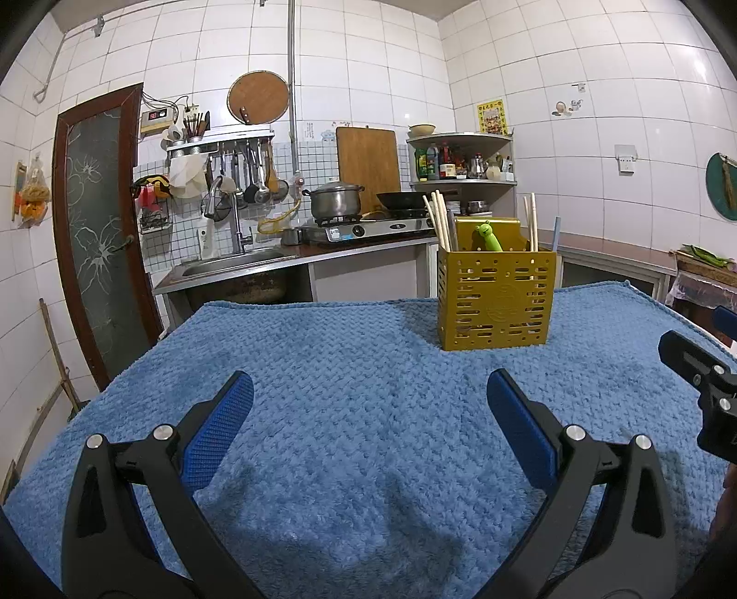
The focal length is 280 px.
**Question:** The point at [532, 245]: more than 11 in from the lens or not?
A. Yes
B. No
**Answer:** A

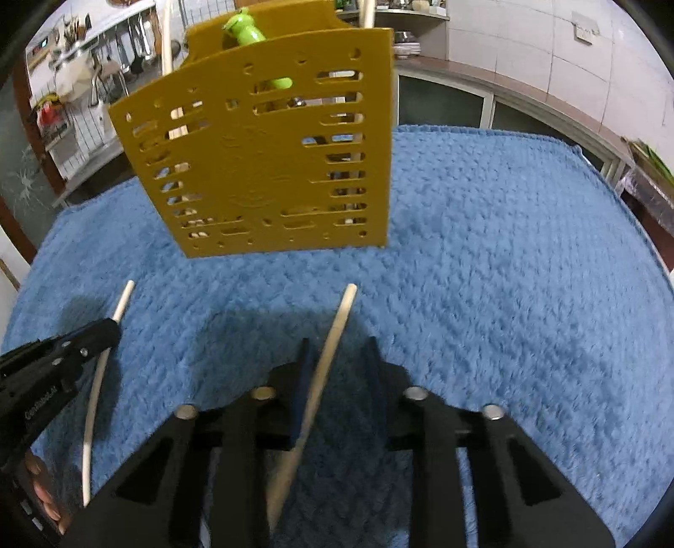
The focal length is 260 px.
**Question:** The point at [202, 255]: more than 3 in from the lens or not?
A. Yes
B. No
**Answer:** A

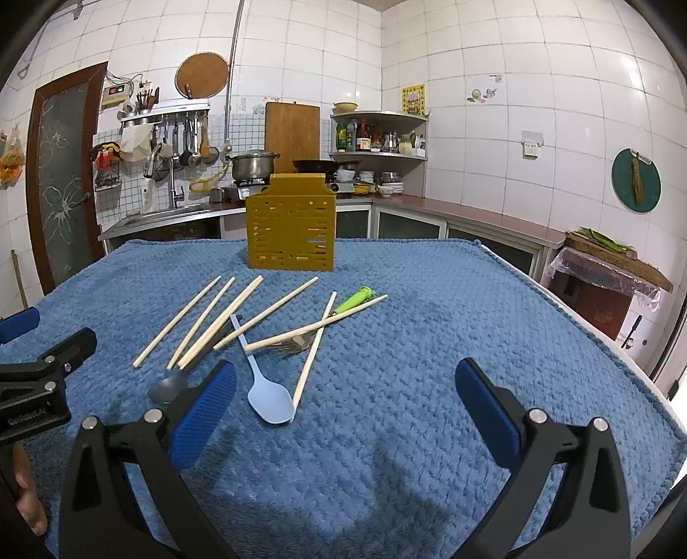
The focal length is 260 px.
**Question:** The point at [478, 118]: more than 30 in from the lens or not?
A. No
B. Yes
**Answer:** B

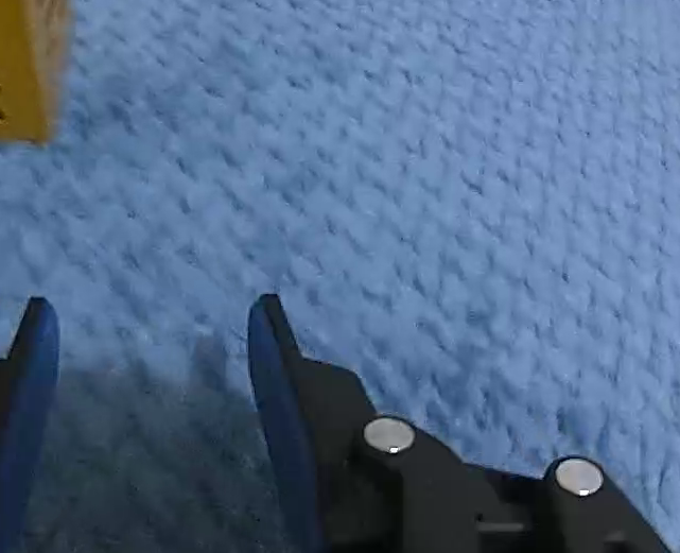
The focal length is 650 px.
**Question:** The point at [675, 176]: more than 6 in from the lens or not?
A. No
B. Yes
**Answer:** B

